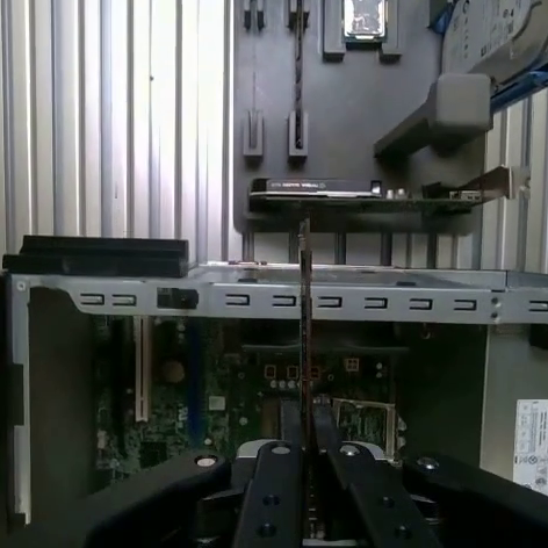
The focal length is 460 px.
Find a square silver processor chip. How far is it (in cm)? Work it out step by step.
Position in the image: (366, 11)
Edges: (344, 17), (386, 17)
Span in the image = 386 - 344 = 42 px
Actual span: about 3.3 cm
Depth = focal length * actual span / span in the image = 460 * 3.3 / 42 = 36.1 cm
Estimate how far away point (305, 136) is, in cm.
35.3
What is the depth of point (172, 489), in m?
0.094
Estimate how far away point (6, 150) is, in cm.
37.5
